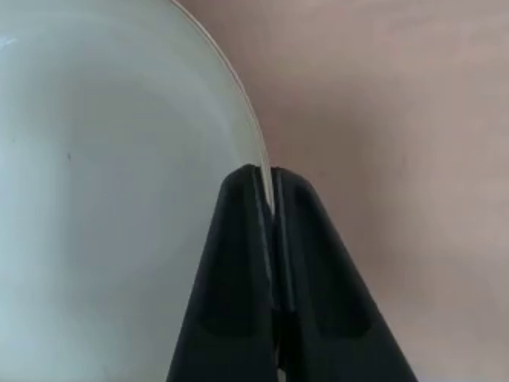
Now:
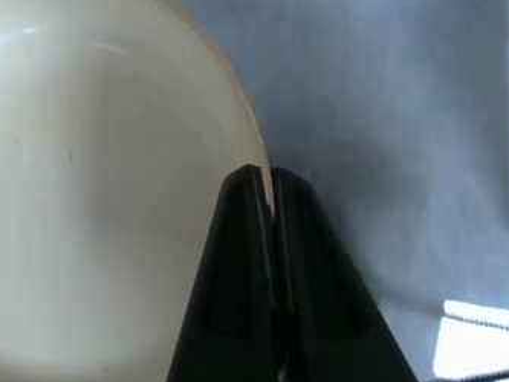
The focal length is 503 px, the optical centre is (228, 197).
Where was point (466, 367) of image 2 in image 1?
out of view
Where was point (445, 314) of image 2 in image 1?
out of view
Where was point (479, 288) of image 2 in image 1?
out of view
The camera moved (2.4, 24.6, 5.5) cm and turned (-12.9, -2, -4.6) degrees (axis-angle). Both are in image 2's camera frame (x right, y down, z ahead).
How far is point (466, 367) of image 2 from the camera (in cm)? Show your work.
Same point in image 1: out of view, so can't triangulate
Depth: about 87.6 cm
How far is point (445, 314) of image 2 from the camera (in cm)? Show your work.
Same point in image 1: out of view, so can't triangulate
Depth: about 88.0 cm
